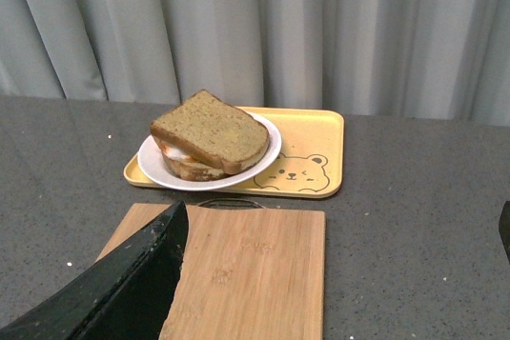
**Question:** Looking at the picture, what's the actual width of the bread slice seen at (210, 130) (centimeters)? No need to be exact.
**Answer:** 14 cm

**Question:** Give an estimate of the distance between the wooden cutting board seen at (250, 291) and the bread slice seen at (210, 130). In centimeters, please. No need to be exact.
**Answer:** I get 23 cm.

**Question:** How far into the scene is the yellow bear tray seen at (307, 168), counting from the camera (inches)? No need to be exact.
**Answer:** 22 in.

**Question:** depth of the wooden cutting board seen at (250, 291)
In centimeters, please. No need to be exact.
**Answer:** Approximately 37 cm.

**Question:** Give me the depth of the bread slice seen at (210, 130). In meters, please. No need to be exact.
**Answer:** I'd estimate 0.52 m.

